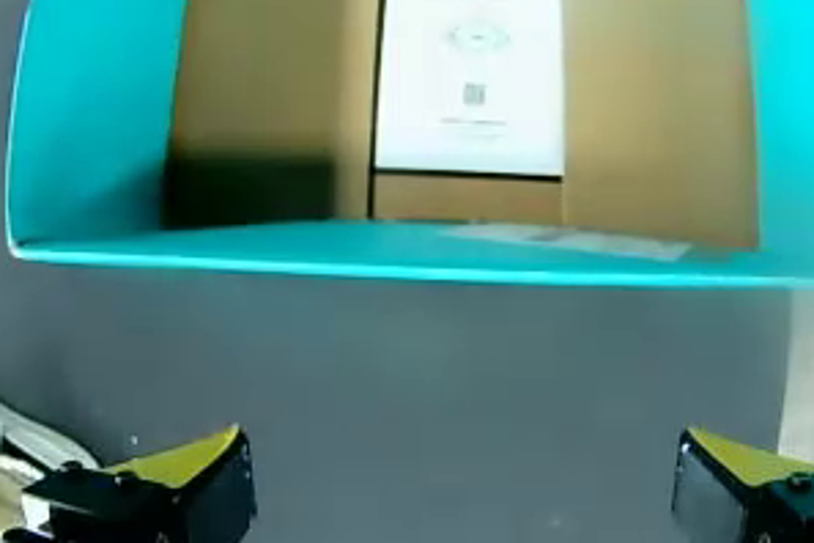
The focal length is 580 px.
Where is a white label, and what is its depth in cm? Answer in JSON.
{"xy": [470, 102], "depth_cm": 34.4}
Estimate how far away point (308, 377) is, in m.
0.348
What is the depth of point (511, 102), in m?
0.344
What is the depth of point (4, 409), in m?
0.345
